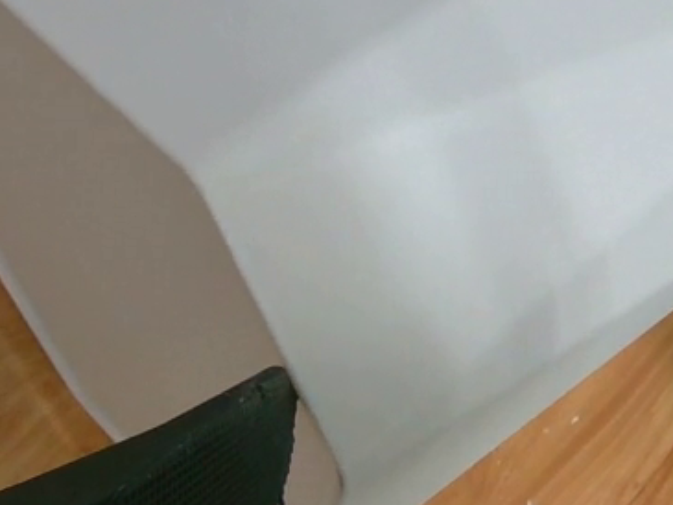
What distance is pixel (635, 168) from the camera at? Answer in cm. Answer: 20 cm
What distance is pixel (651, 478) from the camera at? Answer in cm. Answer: 46 cm
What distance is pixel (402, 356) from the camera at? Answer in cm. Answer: 17 cm
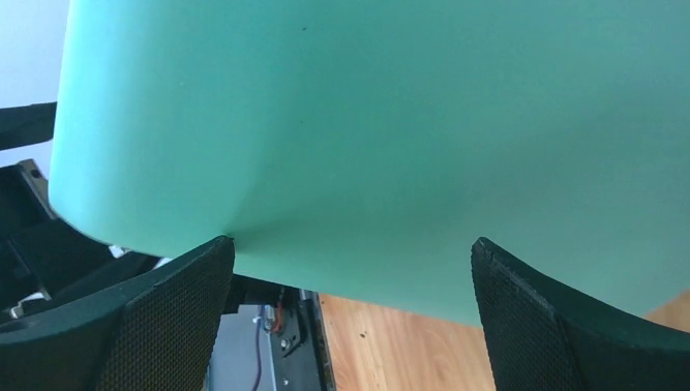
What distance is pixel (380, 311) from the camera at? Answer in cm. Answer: 46 cm
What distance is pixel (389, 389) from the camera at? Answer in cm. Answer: 43 cm
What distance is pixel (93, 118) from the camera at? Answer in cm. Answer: 14 cm
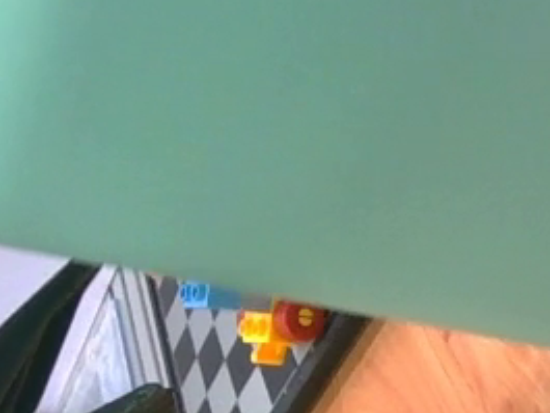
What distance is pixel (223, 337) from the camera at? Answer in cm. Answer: 63 cm
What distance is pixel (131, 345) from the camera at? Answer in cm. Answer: 84 cm
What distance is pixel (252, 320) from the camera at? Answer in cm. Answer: 52 cm
